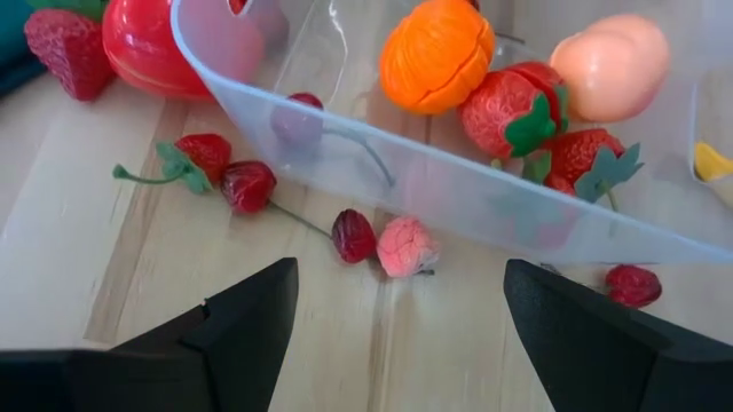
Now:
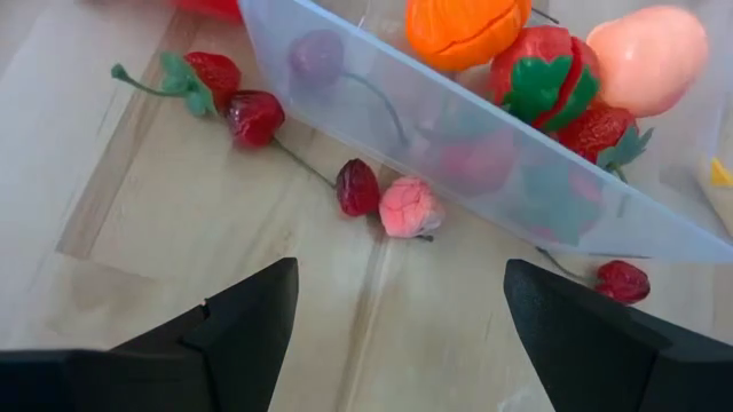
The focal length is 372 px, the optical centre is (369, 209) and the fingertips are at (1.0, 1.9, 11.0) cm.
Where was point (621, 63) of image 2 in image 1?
[588, 76]
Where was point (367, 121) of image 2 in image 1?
[353, 171]
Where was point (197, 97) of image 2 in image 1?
[194, 177]
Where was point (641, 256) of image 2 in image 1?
[647, 263]
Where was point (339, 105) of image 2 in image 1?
[326, 161]
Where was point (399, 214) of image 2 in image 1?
[395, 256]
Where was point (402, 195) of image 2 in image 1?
[396, 237]
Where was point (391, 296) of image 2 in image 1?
[403, 332]
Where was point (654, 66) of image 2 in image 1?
[620, 75]
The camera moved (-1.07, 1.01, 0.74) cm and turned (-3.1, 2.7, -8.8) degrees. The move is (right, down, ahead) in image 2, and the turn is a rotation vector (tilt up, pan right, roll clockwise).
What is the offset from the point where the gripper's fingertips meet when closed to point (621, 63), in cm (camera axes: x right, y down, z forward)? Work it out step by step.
Match in image 1: (588, 76)
Lens distortion: small
Corrected for the turn = (588, 76) rotated by (3.1, -2.7, 8.8) degrees = (588, 91)
Shift in x = 588 − 621 = -33 px
Pixels from centre = 588 − 369 = 219 px
Depth = (focal length × move right − pixels from centre × move ahead) ÷ shift = (372 × (-1.07) − 219 × 0.74) ÷ (-33) = (-398.04 − 162.06) ÷ (-33) = -560.1 ÷ (-33) = 17.0 cm
Right of the camera ≈ 11.7 cm
Down from the camera ≈ -6.8 cm
From the fingertips = (right, down, depth) − fingertips = (11.7, -6.8, 17.0) − (1.0, 1.9, 11.0) = (10.7, -8.7, 6.0) cm
Between the fingers? no
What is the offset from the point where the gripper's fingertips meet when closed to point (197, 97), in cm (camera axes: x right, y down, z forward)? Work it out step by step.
Match in image 1: (194, 177)
Lens distortion: small
Corrected for the turn = (194, 177) rotated by (3.1, -2.7, 8.8) degrees = (179, 127)
Shift in y = 127 − 97 = 30 px
Pixels from centre = 127 − 209 = -82 px
Depth = (focal length × move down − pixels from centre × move ahead) ÷ shift = (372 × 1.01 − (-82) × 0.74) ÷ 30 = (375.72 − (-60.68)) ÷ 30 = 436.4 ÷ 30 = 14.5 cm
Right of the camera = (x − centre x) × depth ÷ focal length = (197 − 369) × 14.5 ÷ 372 = -6.7 cm
Down from the camera = (y − centre y) × depth ÷ focal length = (97 − 209) × 14.5 ÷ 372 = -4.4 cm
From the fingertips = (right, down, depth) − fingertips = (-6.7, -4.4, 14.5) − (1.0, 1.9, 11.0) = (-7.7, -6.3, 3.5) cm
Between the fingers? no
